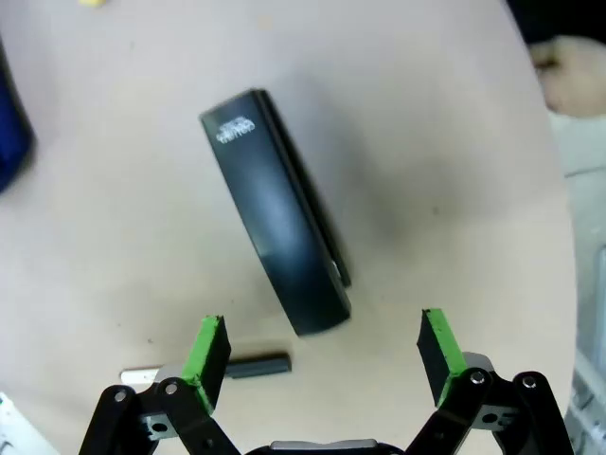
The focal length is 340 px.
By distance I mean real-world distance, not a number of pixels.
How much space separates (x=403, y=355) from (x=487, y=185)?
0.125 metres

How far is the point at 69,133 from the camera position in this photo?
0.574 ft

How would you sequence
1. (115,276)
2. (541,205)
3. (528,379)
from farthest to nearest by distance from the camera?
(115,276) → (541,205) → (528,379)

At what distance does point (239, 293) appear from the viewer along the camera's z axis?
0.207m

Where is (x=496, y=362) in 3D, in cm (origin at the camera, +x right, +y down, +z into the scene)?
(14.9, 9.7, 22.4)

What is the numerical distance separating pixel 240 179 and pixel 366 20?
10.7 cm

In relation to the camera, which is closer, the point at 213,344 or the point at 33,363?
the point at 213,344

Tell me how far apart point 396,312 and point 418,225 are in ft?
0.190

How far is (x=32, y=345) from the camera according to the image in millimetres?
235

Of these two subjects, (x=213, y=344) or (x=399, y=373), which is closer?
(x=213, y=344)

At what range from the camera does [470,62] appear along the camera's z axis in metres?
0.158

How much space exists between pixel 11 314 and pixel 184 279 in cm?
19.4

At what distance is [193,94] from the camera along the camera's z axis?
16.9cm

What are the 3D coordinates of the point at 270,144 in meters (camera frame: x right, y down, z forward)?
(-0.014, -0.038, 0.142)

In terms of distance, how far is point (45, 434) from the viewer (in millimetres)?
290

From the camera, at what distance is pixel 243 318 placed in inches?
8.36

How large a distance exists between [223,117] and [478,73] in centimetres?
13.9

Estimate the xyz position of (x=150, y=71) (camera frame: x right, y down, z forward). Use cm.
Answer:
(-8.5, -9.1, 16.4)

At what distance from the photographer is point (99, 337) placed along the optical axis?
0.224 m

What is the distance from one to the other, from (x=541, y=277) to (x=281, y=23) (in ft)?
0.753

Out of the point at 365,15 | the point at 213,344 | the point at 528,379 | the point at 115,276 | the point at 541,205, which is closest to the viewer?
the point at 528,379

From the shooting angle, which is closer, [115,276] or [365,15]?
[365,15]

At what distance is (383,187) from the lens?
0.184m
